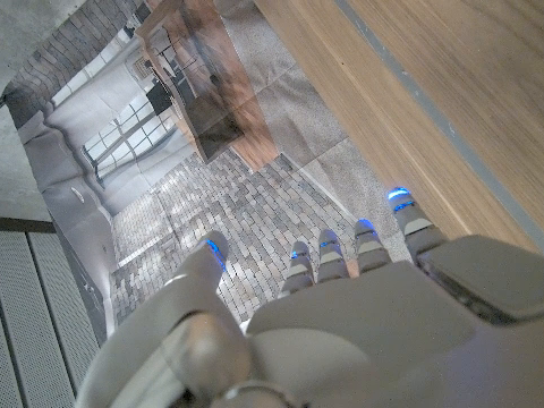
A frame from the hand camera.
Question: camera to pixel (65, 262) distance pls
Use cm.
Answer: 143.2 centimeters

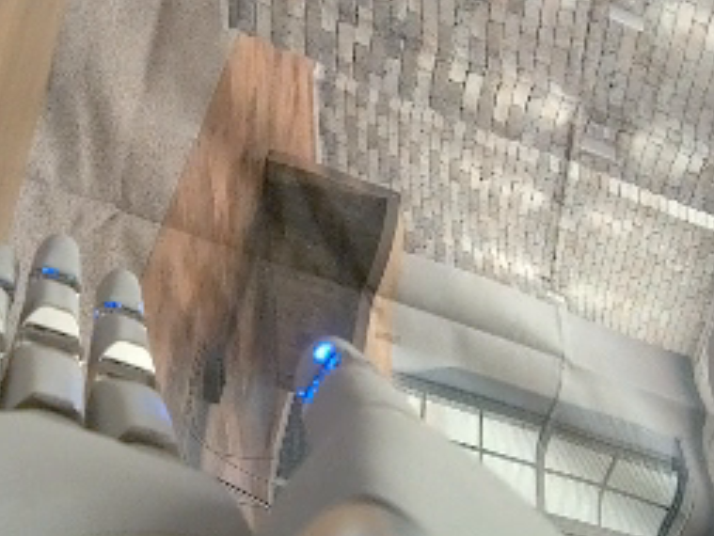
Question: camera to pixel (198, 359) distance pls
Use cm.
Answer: 49.0 centimeters

